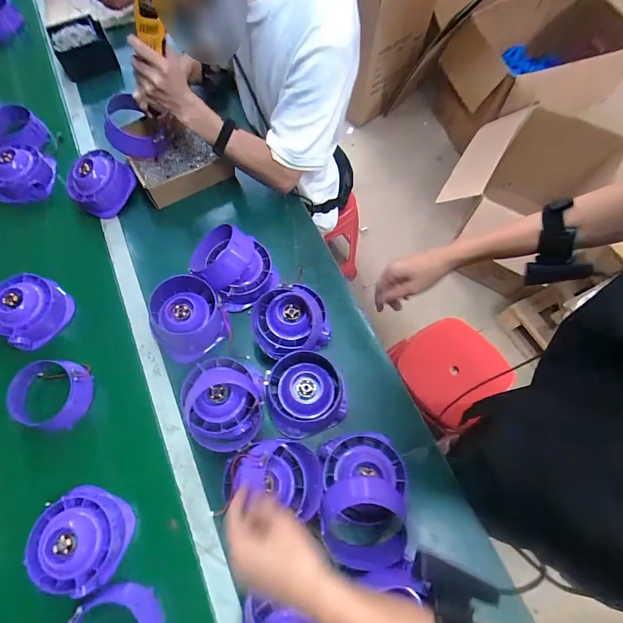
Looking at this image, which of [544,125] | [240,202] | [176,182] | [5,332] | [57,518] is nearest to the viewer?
[57,518]

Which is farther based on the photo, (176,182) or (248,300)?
(176,182)

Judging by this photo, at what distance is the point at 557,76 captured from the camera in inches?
54.89

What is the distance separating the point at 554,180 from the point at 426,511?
4.570ft

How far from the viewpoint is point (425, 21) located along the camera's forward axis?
155.1cm

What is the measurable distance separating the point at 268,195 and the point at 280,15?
320 mm

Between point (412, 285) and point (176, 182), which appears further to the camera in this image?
point (176, 182)

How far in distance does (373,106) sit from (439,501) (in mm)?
1842

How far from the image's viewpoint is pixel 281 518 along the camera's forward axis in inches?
13.24

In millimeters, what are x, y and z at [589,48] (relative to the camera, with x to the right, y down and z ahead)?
(1085, -1025, 1499)

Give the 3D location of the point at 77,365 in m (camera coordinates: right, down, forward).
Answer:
(-0.430, 0.101, 0.589)

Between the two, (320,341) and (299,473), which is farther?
(320,341)

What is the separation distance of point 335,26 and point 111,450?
3.658 ft

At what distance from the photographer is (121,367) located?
2.990 feet

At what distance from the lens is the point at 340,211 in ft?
3.696

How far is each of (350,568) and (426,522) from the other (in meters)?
0.150

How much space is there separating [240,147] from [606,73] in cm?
162.6

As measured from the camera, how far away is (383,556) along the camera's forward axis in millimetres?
478

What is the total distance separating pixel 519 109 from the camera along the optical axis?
1426 mm

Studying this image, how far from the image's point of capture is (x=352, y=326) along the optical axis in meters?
0.655

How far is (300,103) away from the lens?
0.629 meters

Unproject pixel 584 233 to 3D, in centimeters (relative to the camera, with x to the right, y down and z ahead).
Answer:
(31.2, -8.8, 42.2)

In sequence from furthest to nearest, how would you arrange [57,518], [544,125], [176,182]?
1. [544,125]
2. [176,182]
3. [57,518]
